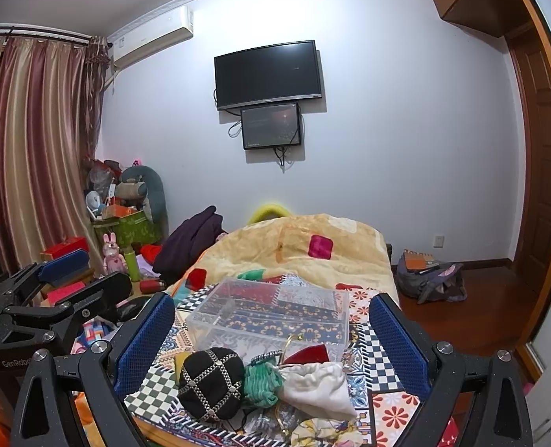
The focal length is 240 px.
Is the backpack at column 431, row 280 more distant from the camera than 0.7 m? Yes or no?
Yes
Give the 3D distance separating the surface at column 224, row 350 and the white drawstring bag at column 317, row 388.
~0.14 m
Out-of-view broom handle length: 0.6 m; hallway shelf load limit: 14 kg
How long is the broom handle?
0.6 m
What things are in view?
Bin, cloth items, blanket, screens, curtain, air conditioner, bag
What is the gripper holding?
The gripper is open and isn't holding anything.
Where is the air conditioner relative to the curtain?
The air conditioner is on the wall, up and to the right of the curtain.
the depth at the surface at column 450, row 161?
~1.36 m
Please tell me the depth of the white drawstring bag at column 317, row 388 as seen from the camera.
~0.23 m
